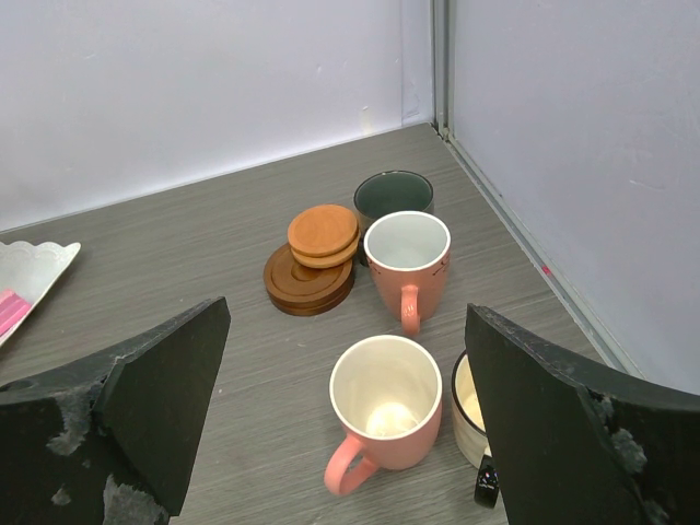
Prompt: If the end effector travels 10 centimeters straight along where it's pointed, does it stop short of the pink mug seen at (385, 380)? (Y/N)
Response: N

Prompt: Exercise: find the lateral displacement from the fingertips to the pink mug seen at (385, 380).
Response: Right by 3.1 centimeters

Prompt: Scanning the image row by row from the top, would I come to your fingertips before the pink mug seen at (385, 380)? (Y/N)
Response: Y

